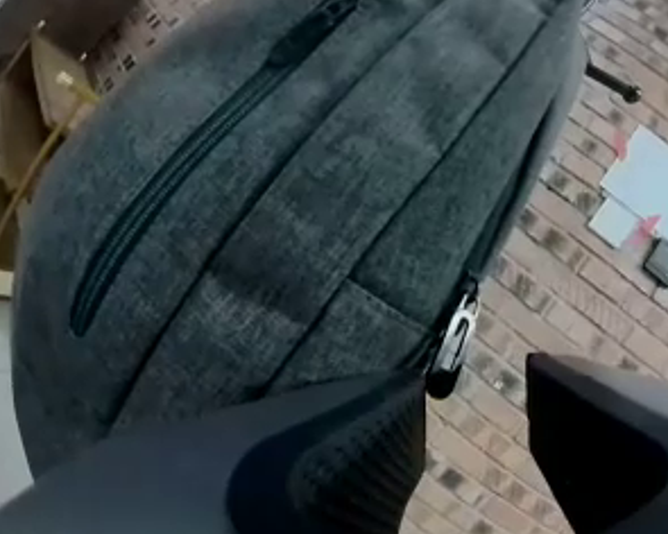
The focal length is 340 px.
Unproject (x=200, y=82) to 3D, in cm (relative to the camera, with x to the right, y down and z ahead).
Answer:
(-5.9, -7.1, 13.3)

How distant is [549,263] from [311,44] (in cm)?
68.3

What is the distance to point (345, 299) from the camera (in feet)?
0.383

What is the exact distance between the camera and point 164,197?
0.410 ft

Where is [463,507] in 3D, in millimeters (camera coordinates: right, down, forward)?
(235, 545, 666)

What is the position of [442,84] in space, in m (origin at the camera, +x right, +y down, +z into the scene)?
(0.034, -0.062, 0.102)

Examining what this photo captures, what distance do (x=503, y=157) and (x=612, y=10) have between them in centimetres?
108.4

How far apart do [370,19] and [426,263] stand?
9.8 cm

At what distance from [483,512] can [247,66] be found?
0.880m

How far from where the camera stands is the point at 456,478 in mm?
675

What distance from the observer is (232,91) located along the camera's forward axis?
0.127 m

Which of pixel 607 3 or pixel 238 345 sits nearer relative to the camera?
pixel 238 345

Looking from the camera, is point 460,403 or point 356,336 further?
point 460,403

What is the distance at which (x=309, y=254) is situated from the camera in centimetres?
10.6

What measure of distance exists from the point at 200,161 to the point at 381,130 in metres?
0.065

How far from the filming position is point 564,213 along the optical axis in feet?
2.008

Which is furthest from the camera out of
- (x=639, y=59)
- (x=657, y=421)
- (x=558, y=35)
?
(x=639, y=59)

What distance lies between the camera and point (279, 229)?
11.0 cm

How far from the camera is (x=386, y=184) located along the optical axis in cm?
10.2

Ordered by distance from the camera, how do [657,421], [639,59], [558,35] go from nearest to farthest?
1. [657,421]
2. [558,35]
3. [639,59]

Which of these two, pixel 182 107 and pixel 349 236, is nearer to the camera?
pixel 349 236

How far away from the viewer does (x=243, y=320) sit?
0.358 feet

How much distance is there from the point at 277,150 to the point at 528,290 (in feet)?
2.214
